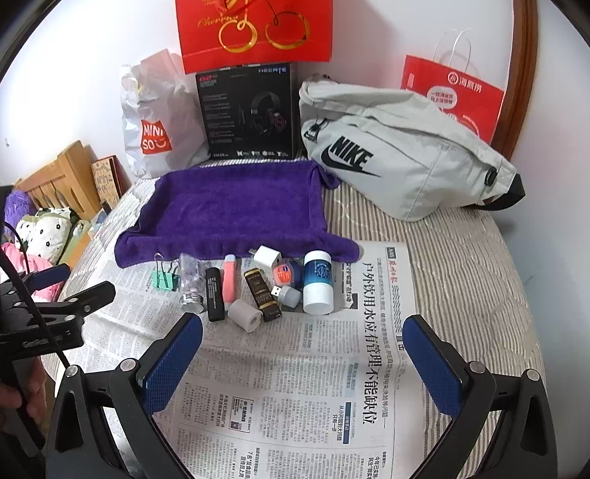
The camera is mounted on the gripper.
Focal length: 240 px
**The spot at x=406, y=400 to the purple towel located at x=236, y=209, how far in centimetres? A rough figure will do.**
39

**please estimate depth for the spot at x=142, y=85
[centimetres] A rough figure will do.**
31

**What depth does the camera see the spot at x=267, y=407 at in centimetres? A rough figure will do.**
20

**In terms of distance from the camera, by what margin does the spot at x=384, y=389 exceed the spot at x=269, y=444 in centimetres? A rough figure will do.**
3

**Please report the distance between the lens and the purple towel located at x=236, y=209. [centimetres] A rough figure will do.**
41

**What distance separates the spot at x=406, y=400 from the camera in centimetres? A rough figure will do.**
19

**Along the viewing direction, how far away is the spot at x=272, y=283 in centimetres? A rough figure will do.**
31

